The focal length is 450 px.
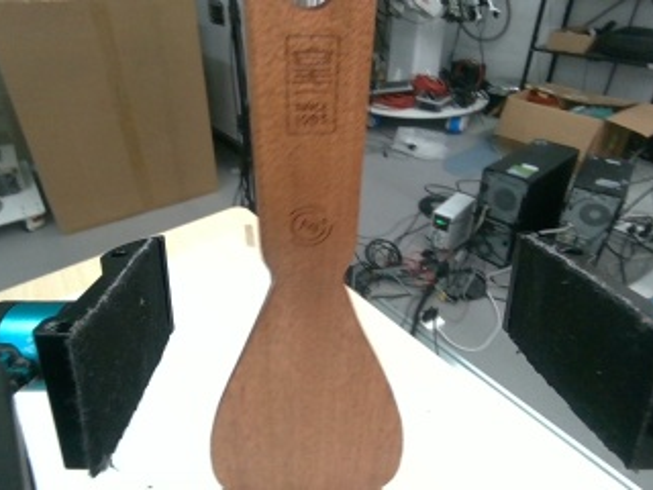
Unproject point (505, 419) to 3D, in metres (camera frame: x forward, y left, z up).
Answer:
(0.430, -0.167, -0.164)

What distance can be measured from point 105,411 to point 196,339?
454 millimetres

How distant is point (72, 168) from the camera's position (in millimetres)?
1715

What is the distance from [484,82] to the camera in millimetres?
3018

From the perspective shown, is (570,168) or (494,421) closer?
(494,421)

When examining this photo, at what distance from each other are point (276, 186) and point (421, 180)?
2210mm

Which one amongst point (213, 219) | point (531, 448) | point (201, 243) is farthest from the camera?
point (213, 219)

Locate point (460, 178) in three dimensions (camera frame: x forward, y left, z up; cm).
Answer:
(226.4, -66.0, 33.1)

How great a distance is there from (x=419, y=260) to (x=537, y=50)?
1.725 m

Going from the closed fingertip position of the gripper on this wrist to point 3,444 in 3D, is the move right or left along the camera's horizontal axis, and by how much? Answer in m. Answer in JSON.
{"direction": "left", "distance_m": 0.036}

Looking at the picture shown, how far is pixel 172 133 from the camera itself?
1.873 m

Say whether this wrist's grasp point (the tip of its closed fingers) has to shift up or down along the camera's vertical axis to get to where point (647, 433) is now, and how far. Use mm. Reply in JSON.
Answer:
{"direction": "down", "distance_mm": 20}

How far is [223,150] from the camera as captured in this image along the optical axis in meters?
2.521

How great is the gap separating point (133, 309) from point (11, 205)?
221.2cm

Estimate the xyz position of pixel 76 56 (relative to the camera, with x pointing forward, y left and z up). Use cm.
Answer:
(153.5, 90.8, 68.7)

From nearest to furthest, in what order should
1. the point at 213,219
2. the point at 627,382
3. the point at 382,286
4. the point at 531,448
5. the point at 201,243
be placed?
the point at 627,382 → the point at 531,448 → the point at 201,243 → the point at 213,219 → the point at 382,286

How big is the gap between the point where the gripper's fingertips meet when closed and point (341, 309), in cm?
1.4

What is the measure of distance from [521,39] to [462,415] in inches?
118.70

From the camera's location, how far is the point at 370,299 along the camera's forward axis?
1.531m

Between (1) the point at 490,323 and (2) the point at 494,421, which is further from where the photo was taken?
(1) the point at 490,323

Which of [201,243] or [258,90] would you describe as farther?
[201,243]

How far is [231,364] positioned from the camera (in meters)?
0.472

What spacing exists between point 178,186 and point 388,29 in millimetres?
1699

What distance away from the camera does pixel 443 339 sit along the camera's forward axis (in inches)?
55.43

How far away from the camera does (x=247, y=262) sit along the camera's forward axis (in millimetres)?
623

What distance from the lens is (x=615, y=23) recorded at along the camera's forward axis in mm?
2470

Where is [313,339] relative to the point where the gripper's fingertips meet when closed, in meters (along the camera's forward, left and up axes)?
(0.009, 0.004, -0.020)
